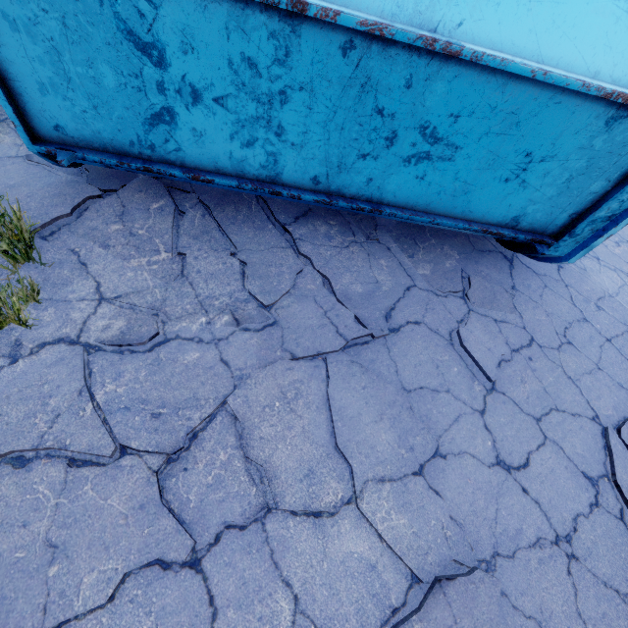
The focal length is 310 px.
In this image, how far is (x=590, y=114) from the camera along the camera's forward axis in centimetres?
239

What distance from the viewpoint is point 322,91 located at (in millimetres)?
2303

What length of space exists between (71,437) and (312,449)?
1.57 meters

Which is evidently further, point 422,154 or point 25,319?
point 422,154

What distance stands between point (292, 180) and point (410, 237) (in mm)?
1826

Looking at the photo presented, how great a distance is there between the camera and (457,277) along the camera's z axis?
3732 millimetres

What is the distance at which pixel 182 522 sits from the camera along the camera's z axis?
6.33 feet

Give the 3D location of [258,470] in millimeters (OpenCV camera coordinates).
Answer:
(-385, 1085, 2178)

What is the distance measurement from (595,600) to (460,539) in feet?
3.27

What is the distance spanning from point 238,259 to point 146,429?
5.85 ft

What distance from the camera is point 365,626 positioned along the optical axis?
183 centimetres

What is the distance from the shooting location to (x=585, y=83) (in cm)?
215

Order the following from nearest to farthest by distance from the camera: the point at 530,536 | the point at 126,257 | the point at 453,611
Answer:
the point at 453,611, the point at 530,536, the point at 126,257

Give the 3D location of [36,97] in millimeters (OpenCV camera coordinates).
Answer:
(-2104, -1642, 2383)

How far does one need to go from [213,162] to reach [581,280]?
4907 millimetres

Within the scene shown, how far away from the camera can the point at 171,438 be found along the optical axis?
211 cm

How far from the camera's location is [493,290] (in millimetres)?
3717

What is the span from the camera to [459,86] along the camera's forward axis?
2.26m

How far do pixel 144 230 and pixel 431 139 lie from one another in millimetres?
2800

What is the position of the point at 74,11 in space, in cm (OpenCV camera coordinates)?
(-149, -188, 195)

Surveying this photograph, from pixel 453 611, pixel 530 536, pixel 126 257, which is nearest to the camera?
pixel 453 611

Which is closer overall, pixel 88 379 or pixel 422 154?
pixel 88 379

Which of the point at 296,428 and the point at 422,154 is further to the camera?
the point at 422,154
